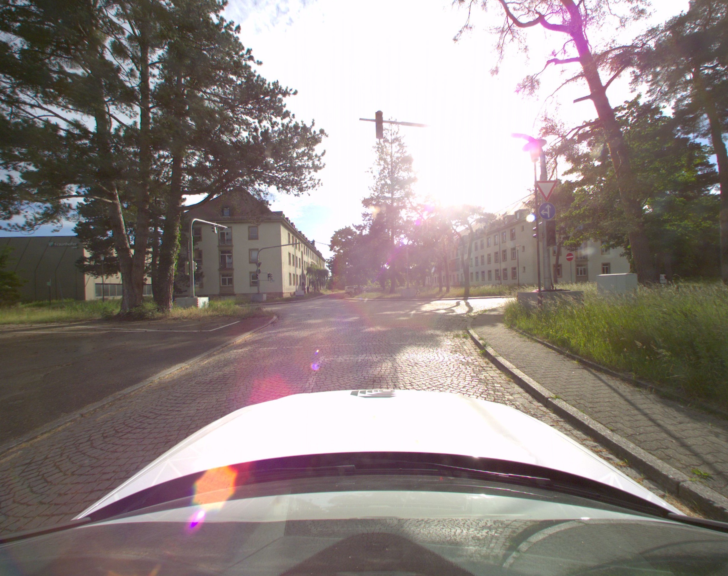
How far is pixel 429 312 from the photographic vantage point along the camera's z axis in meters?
14.8

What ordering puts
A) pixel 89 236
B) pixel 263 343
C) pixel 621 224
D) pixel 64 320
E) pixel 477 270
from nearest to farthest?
1. pixel 263 343
2. pixel 621 224
3. pixel 64 320
4. pixel 89 236
5. pixel 477 270

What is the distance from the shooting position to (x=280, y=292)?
41.5 m

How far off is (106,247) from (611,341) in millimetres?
43461

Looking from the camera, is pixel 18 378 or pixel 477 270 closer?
pixel 18 378

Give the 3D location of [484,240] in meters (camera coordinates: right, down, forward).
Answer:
(25.44, -9.92, 60.20)

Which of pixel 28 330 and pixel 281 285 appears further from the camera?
pixel 281 285

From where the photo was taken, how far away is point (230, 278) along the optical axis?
45273 millimetres

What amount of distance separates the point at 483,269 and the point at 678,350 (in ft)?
202

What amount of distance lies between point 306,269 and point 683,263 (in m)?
82.5

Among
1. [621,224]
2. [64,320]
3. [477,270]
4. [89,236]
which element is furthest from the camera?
[477,270]

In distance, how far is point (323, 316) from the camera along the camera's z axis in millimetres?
14241

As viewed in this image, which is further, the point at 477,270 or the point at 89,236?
the point at 477,270

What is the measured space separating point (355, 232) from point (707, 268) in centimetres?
8674

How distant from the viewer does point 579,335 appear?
217 inches

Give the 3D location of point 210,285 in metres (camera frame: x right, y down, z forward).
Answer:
(-23.85, -0.18, 40.90)

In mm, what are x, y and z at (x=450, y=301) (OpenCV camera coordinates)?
(7210, 1290, 24023)

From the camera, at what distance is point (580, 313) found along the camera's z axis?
19.4 feet

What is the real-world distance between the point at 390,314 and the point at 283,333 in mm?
6305

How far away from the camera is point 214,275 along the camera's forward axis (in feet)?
134

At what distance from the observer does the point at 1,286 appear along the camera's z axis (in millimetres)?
27348

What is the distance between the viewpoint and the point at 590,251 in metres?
44.5

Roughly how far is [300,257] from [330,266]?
9.26 metres
